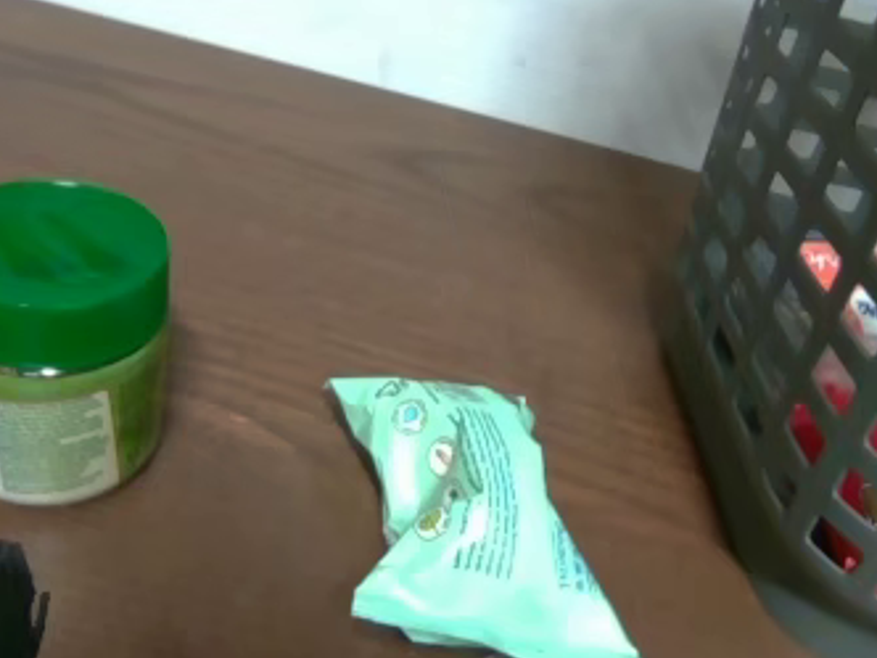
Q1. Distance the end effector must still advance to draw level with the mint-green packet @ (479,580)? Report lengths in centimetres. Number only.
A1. 10.9

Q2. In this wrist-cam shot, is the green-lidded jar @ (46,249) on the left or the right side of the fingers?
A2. left

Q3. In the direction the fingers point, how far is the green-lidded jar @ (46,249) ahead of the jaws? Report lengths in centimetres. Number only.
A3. 15.2

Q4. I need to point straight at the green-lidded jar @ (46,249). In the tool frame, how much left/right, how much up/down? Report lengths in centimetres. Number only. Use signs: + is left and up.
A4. [11.4, -2.4]

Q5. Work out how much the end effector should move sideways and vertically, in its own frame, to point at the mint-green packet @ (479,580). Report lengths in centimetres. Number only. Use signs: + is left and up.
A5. [-0.9, -10.7]

